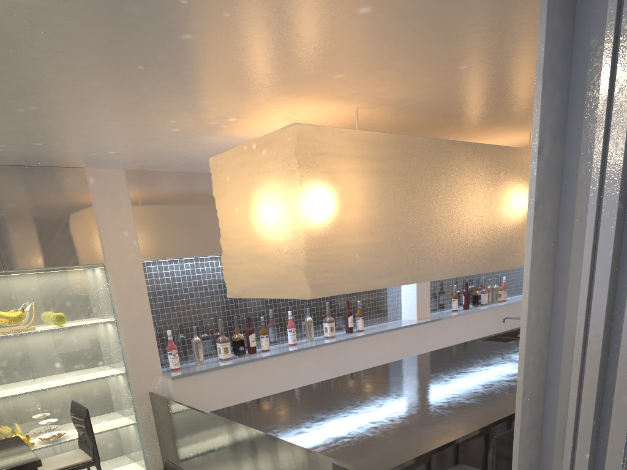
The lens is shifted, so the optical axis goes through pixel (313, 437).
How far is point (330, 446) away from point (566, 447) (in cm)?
71

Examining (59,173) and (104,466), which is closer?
(59,173)

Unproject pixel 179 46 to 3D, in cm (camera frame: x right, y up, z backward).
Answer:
(-24, 69, -89)

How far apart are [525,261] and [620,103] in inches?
7.6

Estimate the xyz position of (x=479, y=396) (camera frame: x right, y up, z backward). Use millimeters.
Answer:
(559, 139, -1694)

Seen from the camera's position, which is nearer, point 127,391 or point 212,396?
point 127,391

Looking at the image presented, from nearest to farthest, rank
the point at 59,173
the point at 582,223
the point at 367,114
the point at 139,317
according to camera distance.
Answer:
the point at 582,223
the point at 367,114
the point at 59,173
the point at 139,317

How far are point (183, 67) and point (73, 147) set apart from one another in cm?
74

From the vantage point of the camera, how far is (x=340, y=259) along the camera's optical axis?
55.1 inches

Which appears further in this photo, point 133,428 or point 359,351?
point 359,351

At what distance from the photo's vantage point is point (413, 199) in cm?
153

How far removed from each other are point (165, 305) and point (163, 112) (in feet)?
3.53

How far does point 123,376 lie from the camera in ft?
6.89

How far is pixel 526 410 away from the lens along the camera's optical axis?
78cm

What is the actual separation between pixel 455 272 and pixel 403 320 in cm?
153

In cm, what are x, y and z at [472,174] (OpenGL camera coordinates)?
(53, 87, -167)

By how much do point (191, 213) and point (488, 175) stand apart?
3.91 feet

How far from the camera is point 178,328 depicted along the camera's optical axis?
2345 millimetres

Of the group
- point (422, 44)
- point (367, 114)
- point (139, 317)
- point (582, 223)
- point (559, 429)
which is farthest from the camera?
point (139, 317)

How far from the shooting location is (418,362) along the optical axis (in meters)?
2.26

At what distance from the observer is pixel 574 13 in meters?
0.63

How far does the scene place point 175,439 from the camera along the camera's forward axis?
2101 mm

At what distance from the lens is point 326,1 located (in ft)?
2.56
